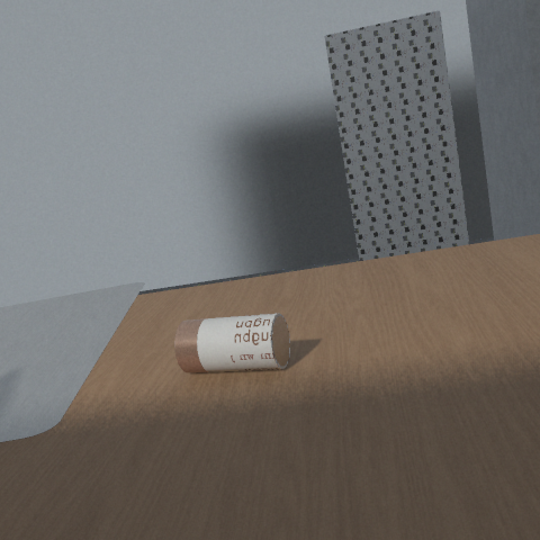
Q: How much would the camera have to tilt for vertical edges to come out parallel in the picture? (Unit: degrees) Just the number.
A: 11
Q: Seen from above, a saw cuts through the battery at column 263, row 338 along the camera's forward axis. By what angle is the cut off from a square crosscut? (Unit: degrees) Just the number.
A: 19
